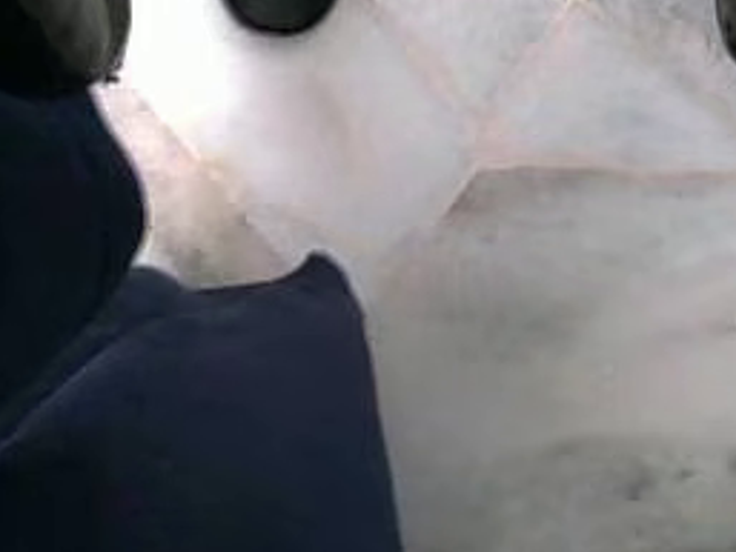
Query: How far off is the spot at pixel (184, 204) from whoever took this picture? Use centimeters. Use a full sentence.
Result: The estimated depth of the spot at pixel (184, 204) from the camera is 57.7 centimeters.
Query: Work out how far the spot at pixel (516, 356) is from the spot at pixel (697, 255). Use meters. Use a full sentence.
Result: The real-world distance between the spot at pixel (516, 356) and the spot at pixel (697, 255) is approximately 0.113 meters.
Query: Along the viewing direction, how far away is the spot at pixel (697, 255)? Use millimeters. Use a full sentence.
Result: Relative to the camera, the spot at pixel (697, 255) sits at a depth of 609 millimeters.
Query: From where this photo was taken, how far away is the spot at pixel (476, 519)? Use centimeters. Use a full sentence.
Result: The z-distance from the camera to the spot at pixel (476, 519) is 61.0 centimeters.
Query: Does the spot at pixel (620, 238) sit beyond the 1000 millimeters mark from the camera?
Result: No.
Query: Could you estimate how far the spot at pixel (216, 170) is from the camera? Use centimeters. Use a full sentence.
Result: Relative to the camera, the spot at pixel (216, 170) sits at a depth of 57.8 centimeters.
